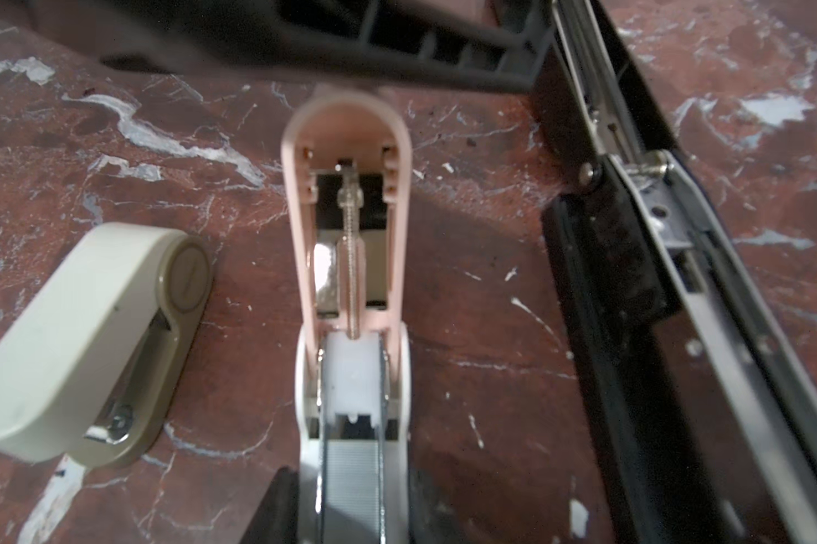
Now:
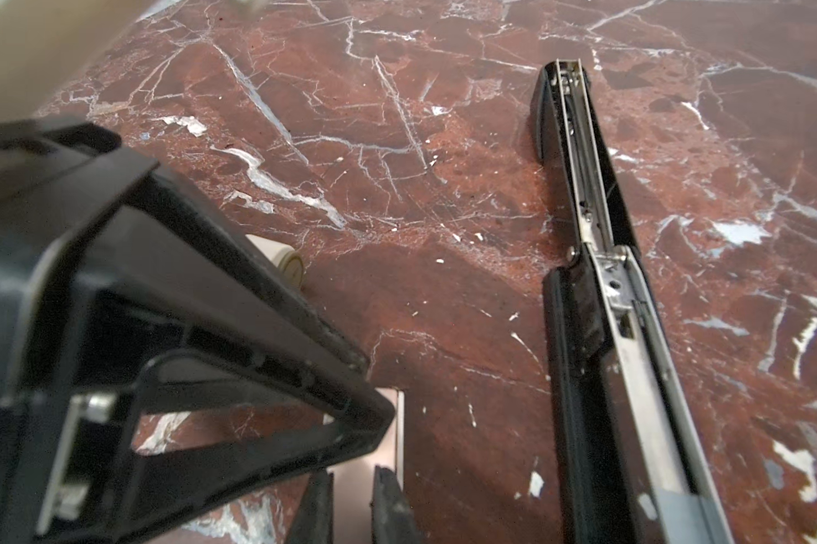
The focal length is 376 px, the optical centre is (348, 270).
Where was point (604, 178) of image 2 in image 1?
[611, 58]
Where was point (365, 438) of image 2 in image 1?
moved
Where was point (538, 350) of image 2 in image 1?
[550, 316]
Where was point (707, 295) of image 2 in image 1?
[753, 201]
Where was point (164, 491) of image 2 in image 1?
moved
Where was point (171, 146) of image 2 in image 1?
[5, 105]
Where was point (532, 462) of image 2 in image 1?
[568, 487]
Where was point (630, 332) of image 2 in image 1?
[694, 283]
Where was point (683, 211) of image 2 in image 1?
[702, 91]
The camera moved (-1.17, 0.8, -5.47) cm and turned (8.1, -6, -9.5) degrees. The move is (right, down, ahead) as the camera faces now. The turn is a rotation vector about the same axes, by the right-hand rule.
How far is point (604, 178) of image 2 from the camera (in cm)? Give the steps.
Same point in image 1: (611, 58)
Lens distortion: small, but non-square pixels can throw off triangulation
Estimated depth ≈ 17.4 cm
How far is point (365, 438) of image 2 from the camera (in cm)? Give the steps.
Same point in image 1: it moved, so can't triangulate
Estimated depth ≈ 9.9 cm
